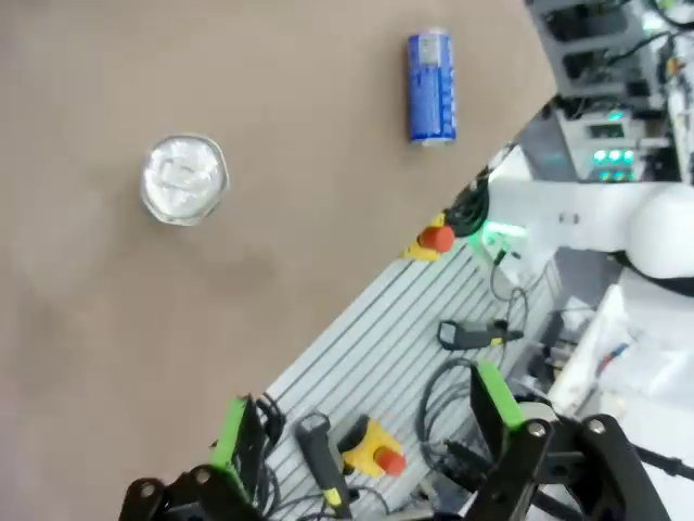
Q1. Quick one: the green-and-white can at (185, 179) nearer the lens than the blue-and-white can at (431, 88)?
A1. Yep.

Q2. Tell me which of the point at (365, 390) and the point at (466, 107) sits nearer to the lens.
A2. point at (466, 107)

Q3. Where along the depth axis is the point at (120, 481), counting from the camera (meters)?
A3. 0.320

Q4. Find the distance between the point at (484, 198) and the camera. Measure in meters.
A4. 0.667

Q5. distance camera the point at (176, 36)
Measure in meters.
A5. 0.296

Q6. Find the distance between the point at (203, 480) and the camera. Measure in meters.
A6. 0.093

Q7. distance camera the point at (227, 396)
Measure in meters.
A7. 0.375

